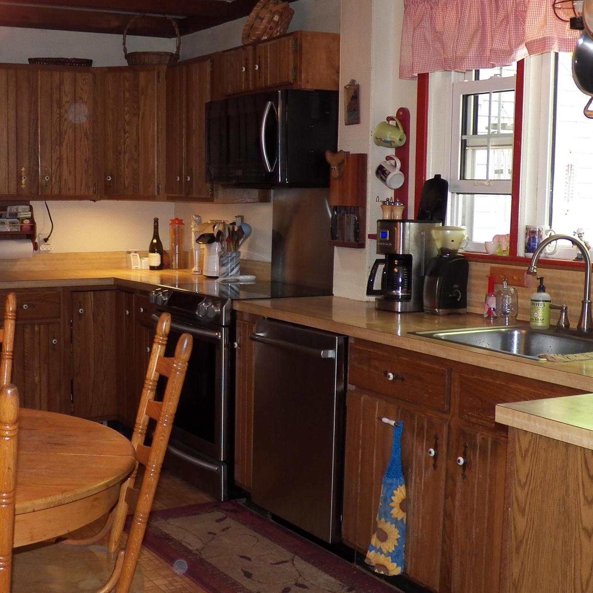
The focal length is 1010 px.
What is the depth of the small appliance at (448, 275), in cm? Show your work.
Opposite edges: (449, 226), (444, 314)
Real size: about 35.7 cm
Size in the image = sqrt((449 - 444)^2 + (314 - 226)^2) = 88 px
Depth = focal length * real size / size in the image = 1010 * 35.7 / 88 = 409.7 cm
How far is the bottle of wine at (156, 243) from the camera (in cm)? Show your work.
Opposite edges: (155, 217), (155, 269)
Real size: about 31.3 cm
Size in the image = 269 - 217 = 52 px
Depth = focal length * real size / size in the image = 1010 * 31.3 / 52 = 607.9 cm
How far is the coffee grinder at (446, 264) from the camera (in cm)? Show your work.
Opposite edges: (448, 226), (444, 314)
Real size: about 35.6 cm
Size in the image = sqrt((448 - 444)^2 + (314 - 226)^2) = 88 px
Depth = focal length * real size / size in the image = 1010 * 35.6 / 88 = 408.6 cm
